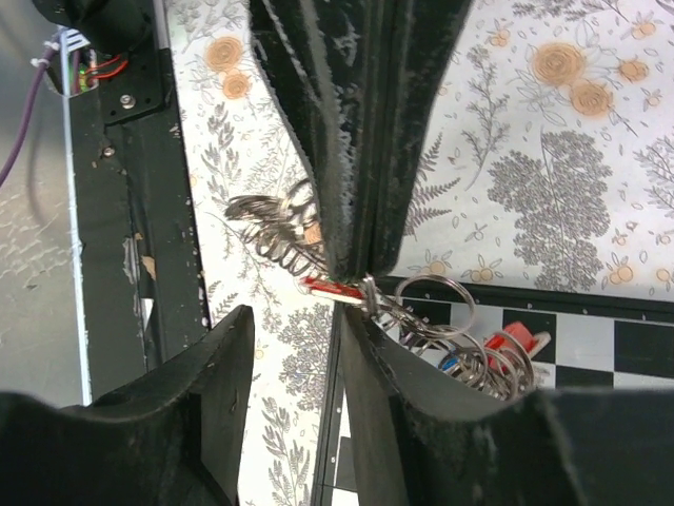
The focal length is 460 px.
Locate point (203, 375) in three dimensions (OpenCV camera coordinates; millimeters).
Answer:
(-26, 23, 85)

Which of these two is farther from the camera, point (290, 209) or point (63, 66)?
point (63, 66)

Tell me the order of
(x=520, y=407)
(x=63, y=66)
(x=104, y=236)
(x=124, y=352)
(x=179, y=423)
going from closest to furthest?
1. (x=520, y=407)
2. (x=179, y=423)
3. (x=124, y=352)
4. (x=104, y=236)
5. (x=63, y=66)

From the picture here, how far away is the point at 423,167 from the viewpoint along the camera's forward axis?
391mm

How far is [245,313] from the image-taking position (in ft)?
0.431

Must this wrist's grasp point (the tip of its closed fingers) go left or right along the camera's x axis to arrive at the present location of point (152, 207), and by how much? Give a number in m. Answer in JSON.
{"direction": "left", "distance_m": 0.164}

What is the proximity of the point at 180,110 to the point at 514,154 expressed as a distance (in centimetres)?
31.2

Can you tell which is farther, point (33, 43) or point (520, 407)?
point (33, 43)

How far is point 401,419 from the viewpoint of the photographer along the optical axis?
2.62 inches

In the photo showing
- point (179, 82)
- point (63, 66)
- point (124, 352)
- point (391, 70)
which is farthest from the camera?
point (63, 66)

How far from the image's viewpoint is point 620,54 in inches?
15.17

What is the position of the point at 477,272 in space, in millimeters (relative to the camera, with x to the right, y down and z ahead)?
(109, 15, 365)

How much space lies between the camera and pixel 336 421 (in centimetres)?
33.8

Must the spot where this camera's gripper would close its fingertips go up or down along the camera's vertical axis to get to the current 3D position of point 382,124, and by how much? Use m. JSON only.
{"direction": "up", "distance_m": 0.046}

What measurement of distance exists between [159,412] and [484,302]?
1.023 feet

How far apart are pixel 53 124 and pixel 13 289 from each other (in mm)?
179

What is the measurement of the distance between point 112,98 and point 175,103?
71 millimetres

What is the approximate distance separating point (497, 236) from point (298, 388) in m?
0.199

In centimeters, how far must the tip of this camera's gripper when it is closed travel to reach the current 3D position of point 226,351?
5.0

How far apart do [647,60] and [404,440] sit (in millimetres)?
434

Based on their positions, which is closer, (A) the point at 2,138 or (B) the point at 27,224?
(B) the point at 27,224

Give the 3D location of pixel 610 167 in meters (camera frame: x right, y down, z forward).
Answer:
(0.210, -0.066, 0.367)

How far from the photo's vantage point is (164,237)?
1.359 feet

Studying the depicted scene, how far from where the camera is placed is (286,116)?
0.125 m

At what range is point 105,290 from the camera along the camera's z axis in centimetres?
40.9

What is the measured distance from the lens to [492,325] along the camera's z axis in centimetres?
33.6

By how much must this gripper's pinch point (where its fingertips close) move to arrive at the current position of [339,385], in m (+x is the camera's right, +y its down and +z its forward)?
(0.015, 0.080, 0.195)
